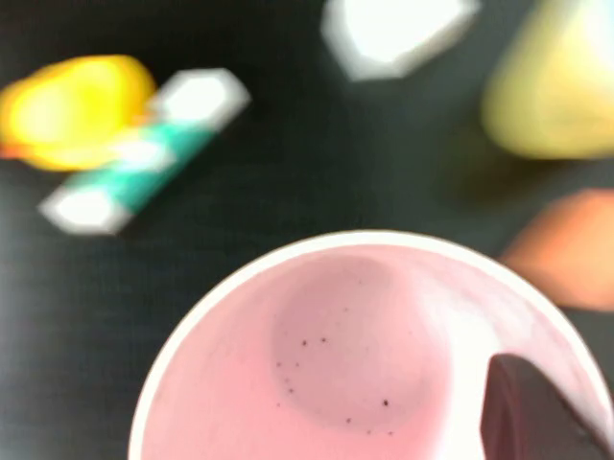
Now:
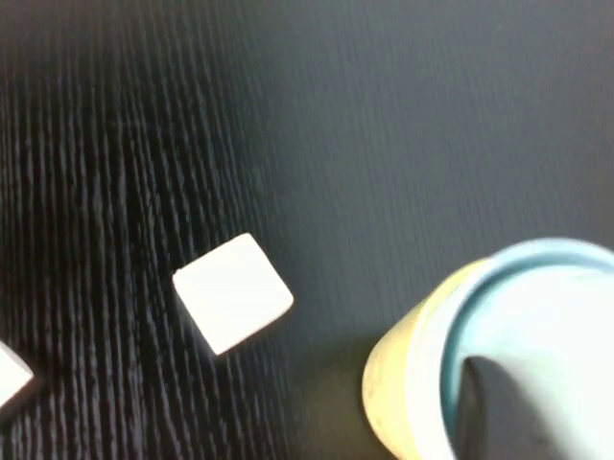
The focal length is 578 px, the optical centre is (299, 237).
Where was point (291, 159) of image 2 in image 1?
out of view
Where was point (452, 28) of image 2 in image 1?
out of view
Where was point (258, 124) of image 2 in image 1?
out of view
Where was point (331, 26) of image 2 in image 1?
out of view
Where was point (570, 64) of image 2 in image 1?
out of view
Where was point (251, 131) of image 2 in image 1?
out of view
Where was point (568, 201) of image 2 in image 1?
out of view
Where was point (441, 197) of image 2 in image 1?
out of view
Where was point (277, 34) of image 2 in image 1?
out of view
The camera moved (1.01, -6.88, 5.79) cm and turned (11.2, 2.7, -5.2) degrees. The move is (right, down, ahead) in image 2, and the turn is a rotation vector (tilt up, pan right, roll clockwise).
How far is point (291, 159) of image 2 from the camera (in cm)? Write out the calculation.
Match in image 1: out of view, so can't triangulate
Depth ≈ 29.9 cm
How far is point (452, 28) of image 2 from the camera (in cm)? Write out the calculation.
Match in image 1: out of view, so can't triangulate
Depth ≈ 34.8 cm
